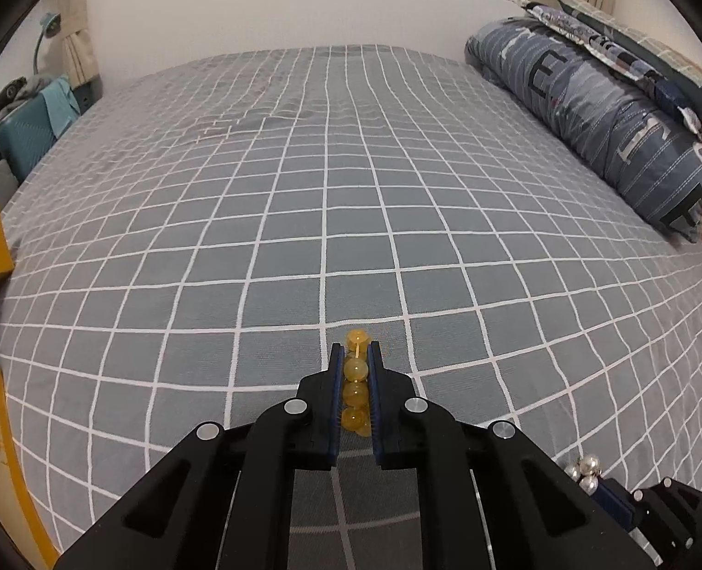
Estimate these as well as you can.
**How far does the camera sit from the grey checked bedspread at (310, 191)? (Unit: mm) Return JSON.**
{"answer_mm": 252}

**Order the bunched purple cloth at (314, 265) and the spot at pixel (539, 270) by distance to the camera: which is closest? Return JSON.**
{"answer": null}

